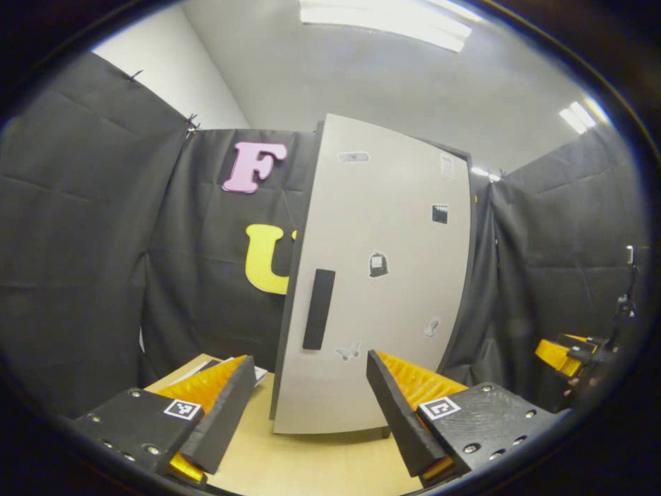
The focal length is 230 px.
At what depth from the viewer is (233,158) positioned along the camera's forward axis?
1.235 metres

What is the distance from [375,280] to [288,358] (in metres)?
0.294

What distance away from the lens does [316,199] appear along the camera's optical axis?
1.638 ft

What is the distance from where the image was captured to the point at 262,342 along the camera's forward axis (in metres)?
1.046

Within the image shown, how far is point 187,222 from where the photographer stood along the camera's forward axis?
3.612 ft

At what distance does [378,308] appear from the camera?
49.8 cm

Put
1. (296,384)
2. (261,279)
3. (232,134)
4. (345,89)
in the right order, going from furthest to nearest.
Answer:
(345,89), (232,134), (261,279), (296,384)

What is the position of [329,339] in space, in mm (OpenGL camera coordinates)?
(2, -238, -479)

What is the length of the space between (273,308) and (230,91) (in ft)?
11.283

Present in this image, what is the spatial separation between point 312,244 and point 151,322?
1.235 metres

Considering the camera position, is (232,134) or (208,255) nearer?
(208,255)

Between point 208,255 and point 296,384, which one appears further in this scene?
point 208,255

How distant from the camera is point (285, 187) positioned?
123.3cm

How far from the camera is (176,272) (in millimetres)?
1042

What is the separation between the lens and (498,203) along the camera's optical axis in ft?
2.860

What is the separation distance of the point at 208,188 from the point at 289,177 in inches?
20.01

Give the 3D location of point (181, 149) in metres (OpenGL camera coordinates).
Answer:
(-1.039, 0.817, -1.200)
